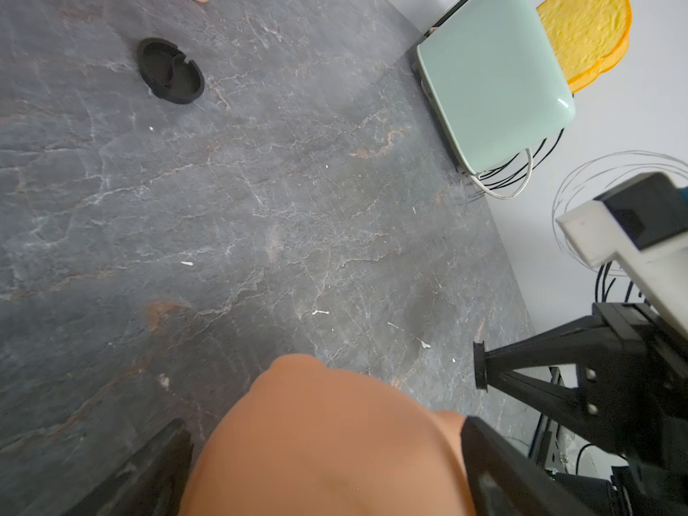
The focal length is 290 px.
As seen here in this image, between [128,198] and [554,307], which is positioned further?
[554,307]

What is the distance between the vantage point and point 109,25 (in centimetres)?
14.8

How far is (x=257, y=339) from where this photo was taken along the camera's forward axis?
0.159 m

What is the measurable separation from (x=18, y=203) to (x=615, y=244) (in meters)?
0.277

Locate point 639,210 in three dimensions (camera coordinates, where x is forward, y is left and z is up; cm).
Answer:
(15.9, -15.0, 2.3)

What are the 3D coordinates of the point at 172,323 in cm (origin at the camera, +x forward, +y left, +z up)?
(13.0, 8.1, -2.9)

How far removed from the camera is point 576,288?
0.591 m

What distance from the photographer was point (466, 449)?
0.301 ft

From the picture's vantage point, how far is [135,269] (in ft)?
0.409

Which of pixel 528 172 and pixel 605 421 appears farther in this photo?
pixel 528 172

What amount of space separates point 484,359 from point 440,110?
406 mm

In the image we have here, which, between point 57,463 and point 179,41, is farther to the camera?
point 179,41

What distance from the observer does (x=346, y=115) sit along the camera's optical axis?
303mm

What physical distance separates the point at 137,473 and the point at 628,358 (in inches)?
9.10

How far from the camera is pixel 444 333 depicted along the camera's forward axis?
1.055ft

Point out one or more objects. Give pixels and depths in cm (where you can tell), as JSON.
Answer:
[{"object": "toaster", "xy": [494, 89], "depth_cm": 44.9}, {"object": "tan pig", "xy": [328, 442]}]

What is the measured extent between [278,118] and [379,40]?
31.4 cm

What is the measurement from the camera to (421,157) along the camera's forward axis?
426 millimetres
